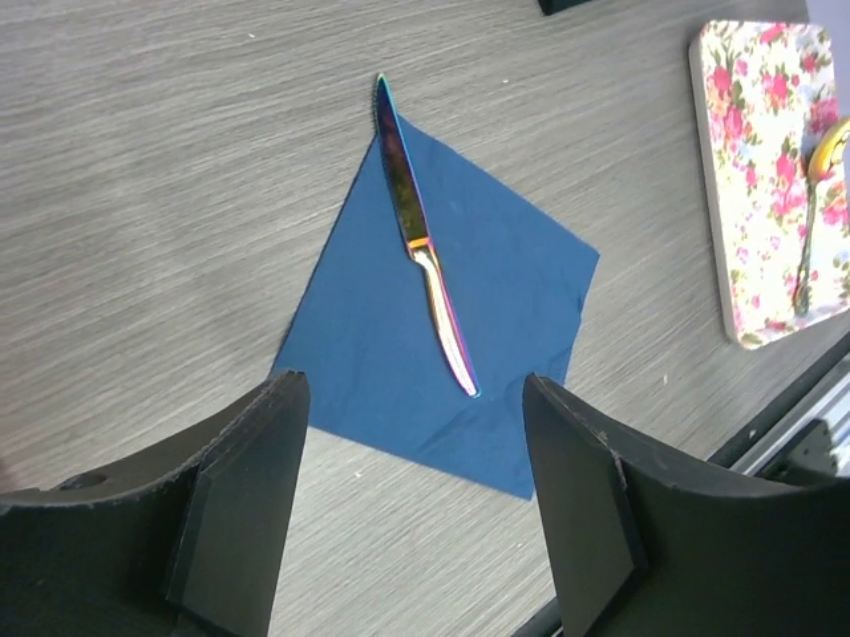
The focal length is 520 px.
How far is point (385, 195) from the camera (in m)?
0.329
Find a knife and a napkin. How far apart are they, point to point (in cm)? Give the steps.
Knife: pixel (393, 151), depth ≈ 32.8 cm
Napkin: pixel (385, 390), depth ≈ 33.1 cm
Gap across the image ≈ 15.1 cm
Depth gap = 33.1 − 32.8 = 0.3 cm
Total distance = √(gap across the image² + depth gap²) = √(15.1² + 0.3²) = 15.1 cm
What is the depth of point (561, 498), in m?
0.112
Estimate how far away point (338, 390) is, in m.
0.317
